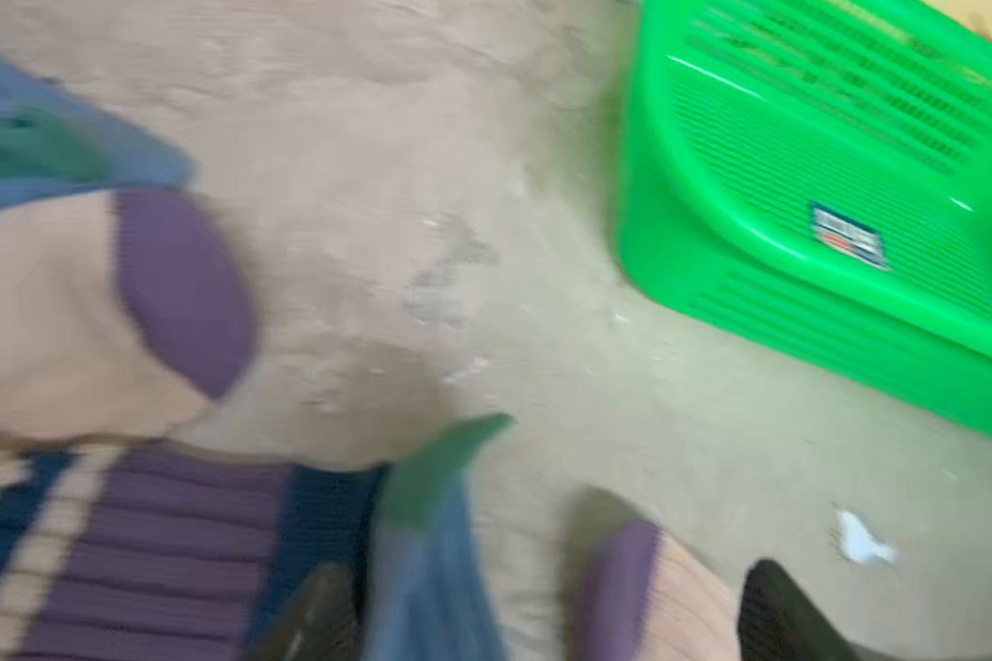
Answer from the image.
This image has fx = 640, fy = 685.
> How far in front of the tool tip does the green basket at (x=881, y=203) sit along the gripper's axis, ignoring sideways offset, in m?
I'd say 0.348 m.
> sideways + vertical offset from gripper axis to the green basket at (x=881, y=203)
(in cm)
You'd move 22.9 cm to the right and 9.3 cm down.
